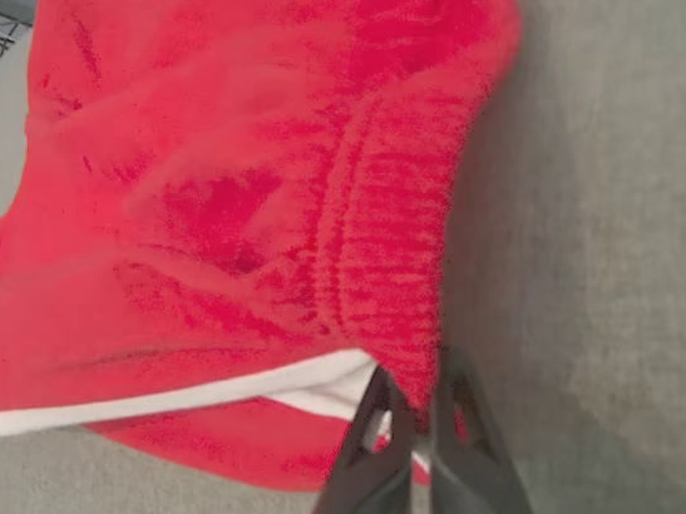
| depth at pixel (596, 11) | 120 millimetres. |
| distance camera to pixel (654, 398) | 98 millimetres. |
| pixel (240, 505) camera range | 170 millimetres. |
